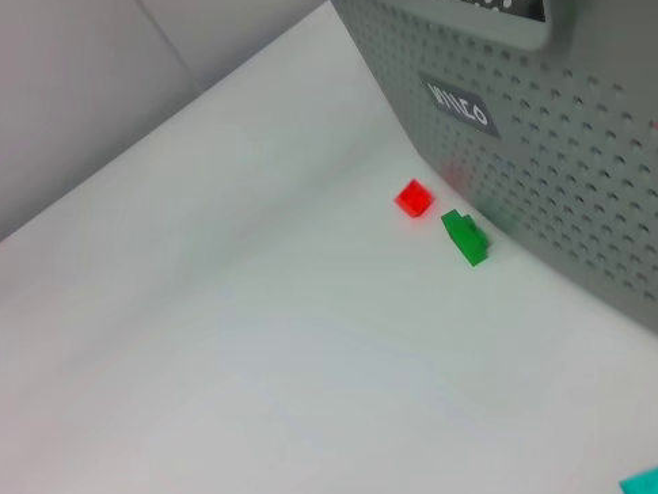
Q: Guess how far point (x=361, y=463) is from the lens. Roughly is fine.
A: Roughly 37 cm
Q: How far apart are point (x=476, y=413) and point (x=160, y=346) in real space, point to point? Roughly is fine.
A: Roughly 23 cm
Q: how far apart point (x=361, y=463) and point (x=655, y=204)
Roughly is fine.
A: Roughly 18 cm
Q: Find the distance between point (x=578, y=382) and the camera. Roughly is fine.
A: Roughly 34 cm
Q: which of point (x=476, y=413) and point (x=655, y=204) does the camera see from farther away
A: Point (x=476, y=413)
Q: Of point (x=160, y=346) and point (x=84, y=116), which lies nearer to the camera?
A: Point (x=160, y=346)
